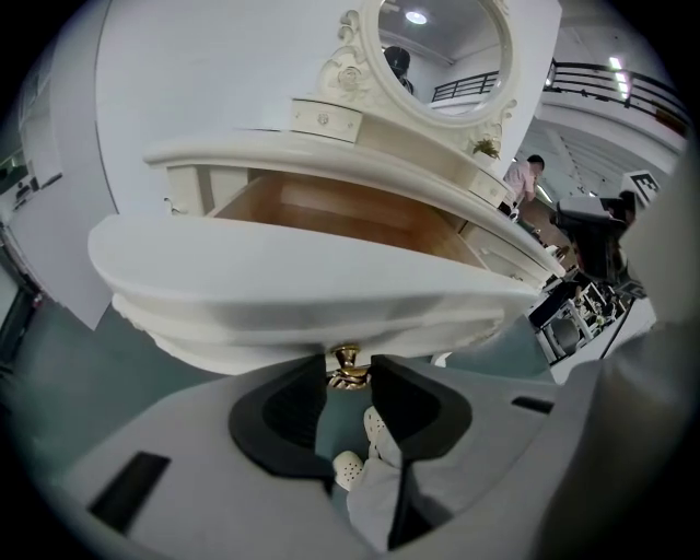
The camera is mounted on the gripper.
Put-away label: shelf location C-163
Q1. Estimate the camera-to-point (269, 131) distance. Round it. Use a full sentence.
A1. Point (269, 131) lies at roughly 0.20 m from the camera.

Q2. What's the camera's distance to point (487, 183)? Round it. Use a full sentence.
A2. From the viewpoint of this photo, point (487, 183) is 0.40 m away.

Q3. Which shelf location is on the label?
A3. The shelf location on the label is C-163.

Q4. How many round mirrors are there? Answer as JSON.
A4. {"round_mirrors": 1}

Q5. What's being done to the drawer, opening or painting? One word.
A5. Opening

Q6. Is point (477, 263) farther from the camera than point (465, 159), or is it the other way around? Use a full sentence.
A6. Comparing point (465, 159) and point (477, 263), the more distant object is point (465, 159).

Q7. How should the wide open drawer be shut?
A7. Push its front gently inward.

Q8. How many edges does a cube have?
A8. A cube has 12 edges.

